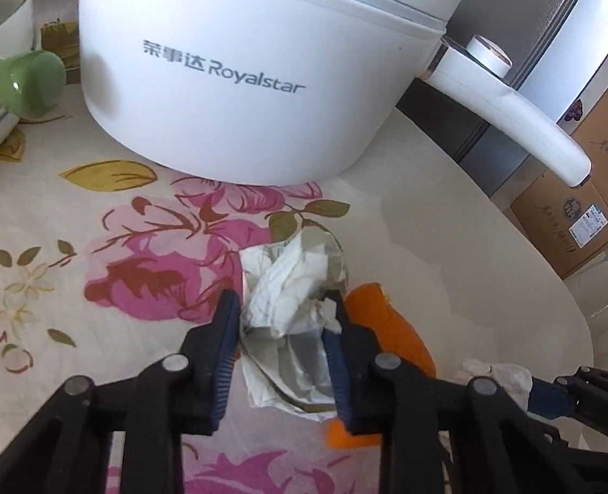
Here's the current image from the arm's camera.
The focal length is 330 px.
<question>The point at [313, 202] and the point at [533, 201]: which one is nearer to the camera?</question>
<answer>point at [313, 202]</answer>
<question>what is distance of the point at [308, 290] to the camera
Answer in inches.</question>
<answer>4.1</answer>
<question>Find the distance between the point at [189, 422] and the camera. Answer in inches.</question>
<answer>2.7</answer>
